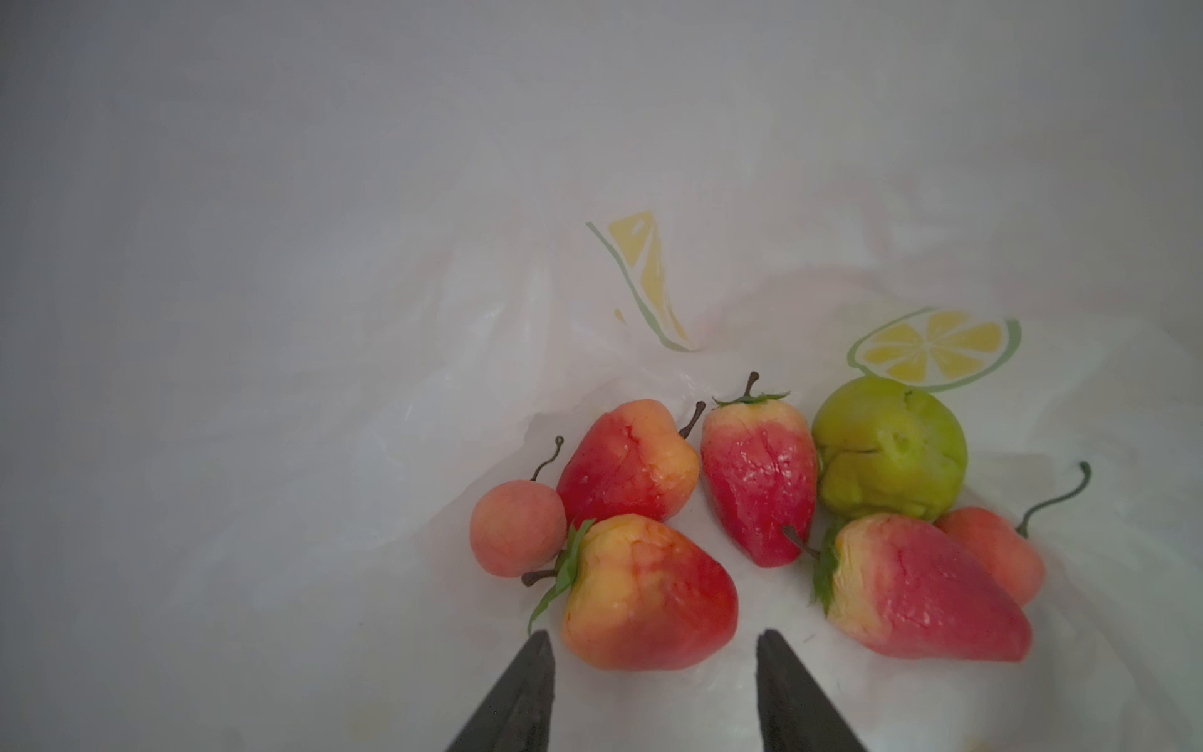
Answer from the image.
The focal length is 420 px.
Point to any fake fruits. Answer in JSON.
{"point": [762, 482]}
